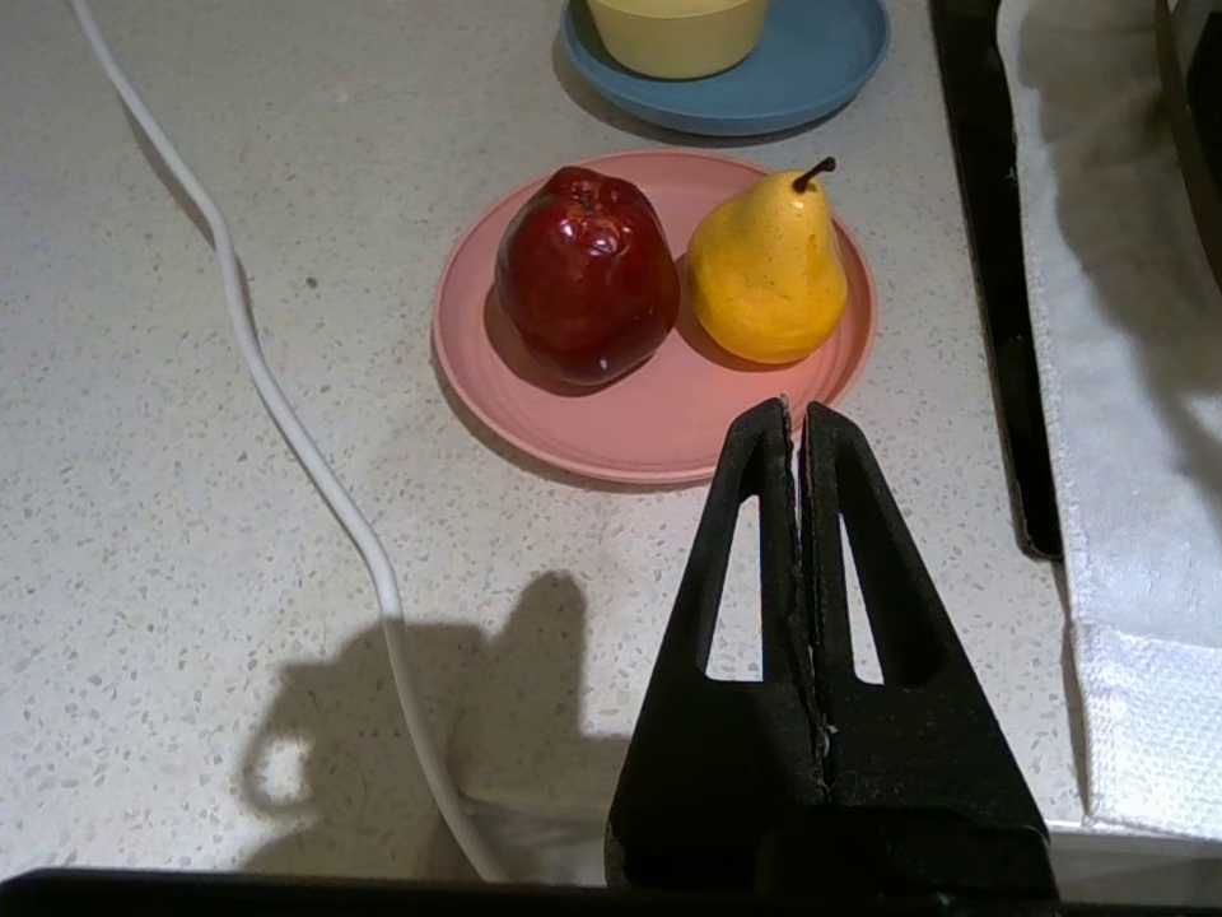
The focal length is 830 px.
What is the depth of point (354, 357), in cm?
38.6
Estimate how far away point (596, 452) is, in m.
0.355
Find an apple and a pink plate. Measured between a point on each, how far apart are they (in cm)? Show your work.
Apple: pixel (586, 282), depth ≈ 31.9 cm
Pink plate: pixel (632, 431), depth ≈ 36.2 cm
Offset in the image plane ≈ 5.7 cm
Depth offset = 36.2 − 31.9 = 4.3 cm
Straight-line distance = √(offset in the image plane² + depth offset²) = √(5.7² + 4.3²) = 7.1 cm
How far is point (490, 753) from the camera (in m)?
0.295
